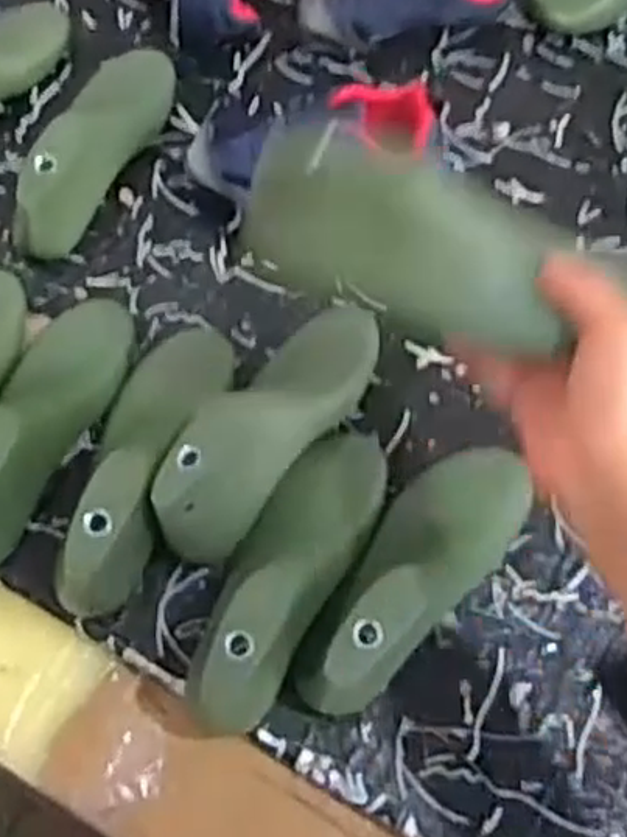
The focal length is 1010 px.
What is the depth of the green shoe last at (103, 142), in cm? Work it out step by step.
Edge pixels: (166, 53), (18, 251)
Real size ≈ 18.0 cm
Size in pixels = √((166 - 18)² + (251 - 53)²) = 247 px
Depth = focal length · real size / size in pixels = 1010 · 18.0 / 247 = 73.6 cm
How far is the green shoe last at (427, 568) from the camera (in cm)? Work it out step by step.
Edge pixels: (518, 457), (295, 695)
Real size ≈ 19.2 cm
Size in pixels = √((518 - 295)² + (695 - 457)²) = 326 px
Depth = focal length · real size / size in pixels = 1010 · 19.2 / 326 = 59.5 cm
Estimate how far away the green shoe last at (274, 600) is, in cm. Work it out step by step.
Edge pixels: (366, 434), (201, 723)
Real size ≈ 19.3 cm
Size in pixels = √((366 - 201)² + (723 - 434)²) = 333 px
Depth = focal length · real size / size in pixels = 1010 · 19.3 / 333 = 58.5 cm
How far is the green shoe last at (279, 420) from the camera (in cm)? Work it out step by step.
Edge pixels: (370, 313), (169, 550)
Real size ≈ 19.5 cm
Size in pixels = √((370 - 169)² + (550 - 313)²) = 311 px
Depth = focal length · real size / size in pixels = 1010 · 19.5 / 311 = 63.3 cm
